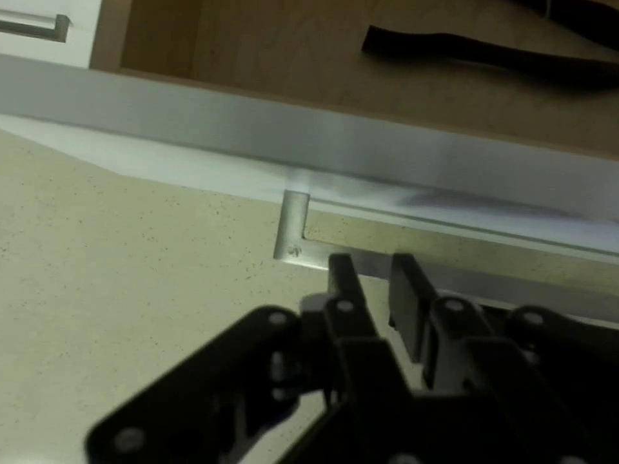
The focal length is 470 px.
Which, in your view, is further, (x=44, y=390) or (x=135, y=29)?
(x=44, y=390)

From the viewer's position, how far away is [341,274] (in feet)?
0.50

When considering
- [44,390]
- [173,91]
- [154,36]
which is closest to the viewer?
[173,91]

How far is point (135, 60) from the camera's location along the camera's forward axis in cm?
18.3

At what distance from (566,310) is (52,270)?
2.973 ft

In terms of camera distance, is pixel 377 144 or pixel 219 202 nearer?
pixel 377 144

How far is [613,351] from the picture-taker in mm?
109

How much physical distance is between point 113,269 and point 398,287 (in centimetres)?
85.0

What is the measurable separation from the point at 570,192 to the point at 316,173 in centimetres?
7.4

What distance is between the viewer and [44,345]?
882 millimetres

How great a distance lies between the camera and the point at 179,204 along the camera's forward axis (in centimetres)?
89.7

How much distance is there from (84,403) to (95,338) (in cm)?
12.7

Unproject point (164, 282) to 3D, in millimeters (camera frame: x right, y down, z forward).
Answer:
(-278, 97, 892)

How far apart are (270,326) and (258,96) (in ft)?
0.23

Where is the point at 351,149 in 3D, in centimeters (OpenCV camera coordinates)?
(1.2, -2.4, 14.0)

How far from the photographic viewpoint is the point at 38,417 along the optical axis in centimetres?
88.1

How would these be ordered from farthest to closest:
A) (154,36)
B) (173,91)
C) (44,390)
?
(44,390) > (154,36) > (173,91)

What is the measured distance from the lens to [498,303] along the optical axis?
21.0cm

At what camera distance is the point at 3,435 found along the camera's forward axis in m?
0.88

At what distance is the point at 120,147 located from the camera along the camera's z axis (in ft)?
0.55

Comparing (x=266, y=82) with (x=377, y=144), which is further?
(x=266, y=82)

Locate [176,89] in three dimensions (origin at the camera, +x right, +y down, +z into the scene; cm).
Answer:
(-3.9, -4.2, 13.8)

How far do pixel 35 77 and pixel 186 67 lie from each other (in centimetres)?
12.1
